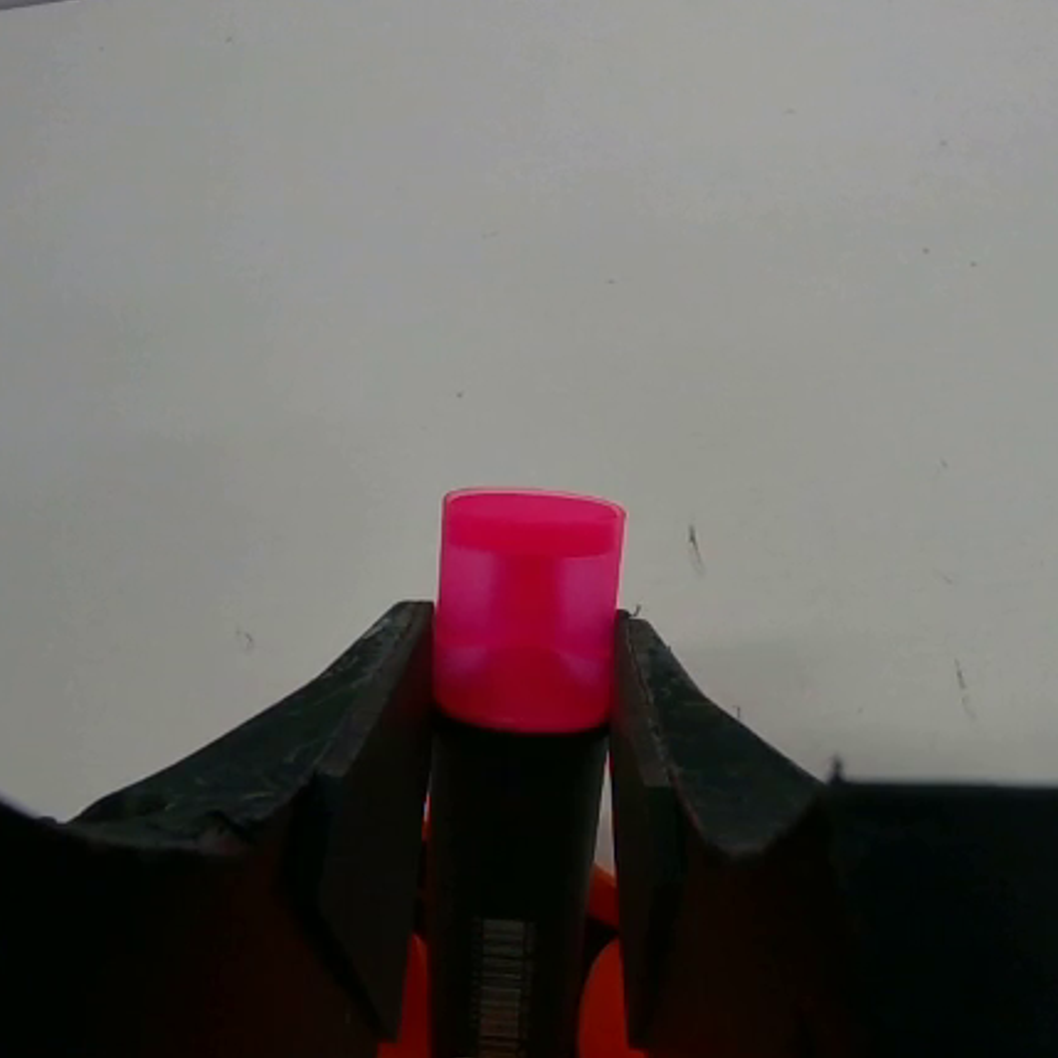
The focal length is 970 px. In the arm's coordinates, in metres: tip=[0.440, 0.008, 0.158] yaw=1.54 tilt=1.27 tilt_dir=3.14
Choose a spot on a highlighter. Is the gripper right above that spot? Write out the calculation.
Highlighter: pixel (529, 558)
Spot straight below the gripper: (520, 638)
Offset right in the picture ≈ 0.005 m
Offset up in the picture ≈ 0.004 m
Picture right, in the arm's axes = (cos(yaw), sin(yaw)) = (cos(1.54), sin(1.54)) = (0.031, 1.000)
Picture up, in the arm's axes = (-sin(yaw), cos(yaw)) = (-1.000, 0.031)
Move = offset right × picture right + offset up × picture up = 0.005 × (0.031, 1.000) + 0.004 × (-1.000, 0.031) = (-0.004, 0.005) m
New position = tip + move = (0.440, 0.008) + (-0.004, 0.005) = (0.436, 0.013) m
Length of the move = √((-0.004)² + 0.005²) = 0.006 m
Lined up (within 0.02 m)? 0.006 < 0.02, so yes
